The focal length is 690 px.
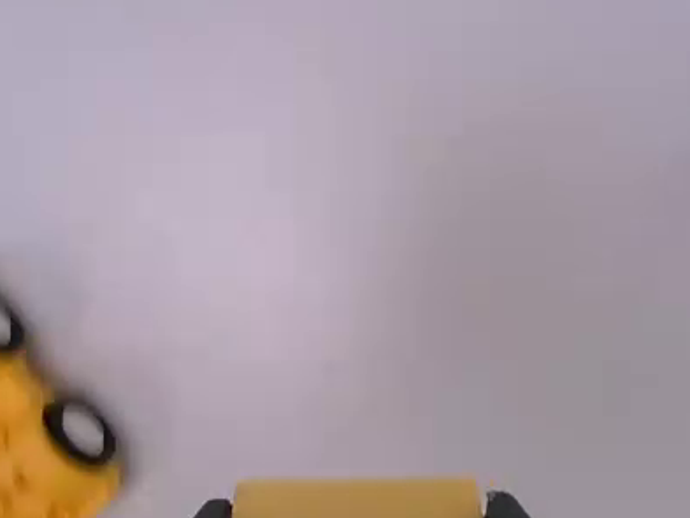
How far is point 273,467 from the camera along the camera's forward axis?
231 millimetres

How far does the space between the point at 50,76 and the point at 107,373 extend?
102 mm

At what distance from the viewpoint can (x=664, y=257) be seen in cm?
21.2

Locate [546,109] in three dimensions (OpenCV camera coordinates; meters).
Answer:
(0.062, -0.046, 0.214)

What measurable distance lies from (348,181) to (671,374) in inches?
4.68

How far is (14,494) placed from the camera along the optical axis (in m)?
0.22

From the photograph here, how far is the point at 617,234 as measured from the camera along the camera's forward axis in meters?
0.21

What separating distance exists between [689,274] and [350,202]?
10.8 cm

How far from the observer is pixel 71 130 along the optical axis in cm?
23.2

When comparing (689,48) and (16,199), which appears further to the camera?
(16,199)

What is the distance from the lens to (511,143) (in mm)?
215

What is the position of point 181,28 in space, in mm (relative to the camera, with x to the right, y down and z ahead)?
(-53, -74, 226)

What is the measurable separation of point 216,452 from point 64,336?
6.6 centimetres

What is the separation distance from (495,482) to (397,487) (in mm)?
147

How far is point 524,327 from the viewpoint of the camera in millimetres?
218

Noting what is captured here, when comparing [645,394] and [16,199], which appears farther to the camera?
[16,199]

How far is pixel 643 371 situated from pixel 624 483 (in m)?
0.04

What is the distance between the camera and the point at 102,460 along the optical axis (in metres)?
0.22

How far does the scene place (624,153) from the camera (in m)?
0.21

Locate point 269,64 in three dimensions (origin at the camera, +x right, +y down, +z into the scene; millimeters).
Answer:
(-24, -62, 223)
